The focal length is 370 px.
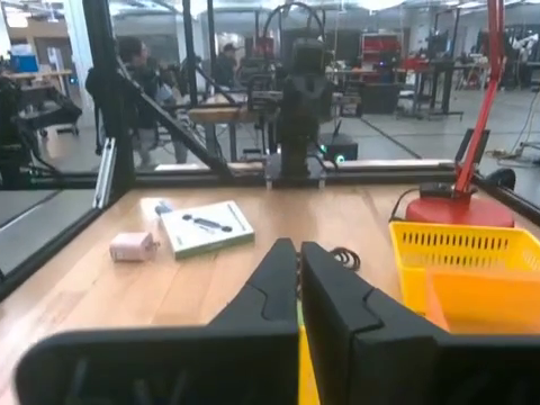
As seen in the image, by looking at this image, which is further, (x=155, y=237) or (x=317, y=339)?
(x=155, y=237)

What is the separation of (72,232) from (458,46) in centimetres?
501.6

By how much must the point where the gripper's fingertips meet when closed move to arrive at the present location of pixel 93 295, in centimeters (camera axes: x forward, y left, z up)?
(30.6, 21.1, -8.8)

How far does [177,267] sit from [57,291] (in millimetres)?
137

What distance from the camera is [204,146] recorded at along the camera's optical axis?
29.47 inches

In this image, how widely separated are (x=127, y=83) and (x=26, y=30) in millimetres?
4449

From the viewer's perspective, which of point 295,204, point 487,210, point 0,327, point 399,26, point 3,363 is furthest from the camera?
point 399,26

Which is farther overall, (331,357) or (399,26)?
(399,26)

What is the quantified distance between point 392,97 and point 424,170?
4.148 metres

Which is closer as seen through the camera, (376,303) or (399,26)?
(376,303)

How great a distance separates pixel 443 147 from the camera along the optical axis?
3.867 meters

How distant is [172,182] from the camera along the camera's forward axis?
769 millimetres

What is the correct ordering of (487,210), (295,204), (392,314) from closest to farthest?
(392,314), (487,210), (295,204)

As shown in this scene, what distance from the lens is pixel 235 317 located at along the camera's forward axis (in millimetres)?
61

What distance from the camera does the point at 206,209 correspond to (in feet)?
1.845

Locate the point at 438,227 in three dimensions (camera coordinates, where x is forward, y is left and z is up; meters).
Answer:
(0.434, -0.200, -0.030)

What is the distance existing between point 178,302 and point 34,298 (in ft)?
0.548

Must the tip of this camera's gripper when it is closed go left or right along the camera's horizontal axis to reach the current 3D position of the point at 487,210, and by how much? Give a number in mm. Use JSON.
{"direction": "right", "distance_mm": 314}

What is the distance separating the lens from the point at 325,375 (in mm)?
76

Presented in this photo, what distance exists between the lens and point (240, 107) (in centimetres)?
201.2

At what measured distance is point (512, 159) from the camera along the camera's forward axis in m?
3.692

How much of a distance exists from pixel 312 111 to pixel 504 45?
301mm

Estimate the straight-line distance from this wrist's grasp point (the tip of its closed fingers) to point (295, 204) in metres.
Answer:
0.560

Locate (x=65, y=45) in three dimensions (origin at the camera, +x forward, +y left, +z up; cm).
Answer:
(426.3, 239.8, 184.4)

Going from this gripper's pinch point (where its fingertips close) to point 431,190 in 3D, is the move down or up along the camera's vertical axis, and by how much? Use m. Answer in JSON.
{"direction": "up", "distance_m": 0.038}

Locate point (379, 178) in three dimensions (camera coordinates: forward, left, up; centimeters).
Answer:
(75.8, -22.8, 5.0)

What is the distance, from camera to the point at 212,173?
2.577 ft
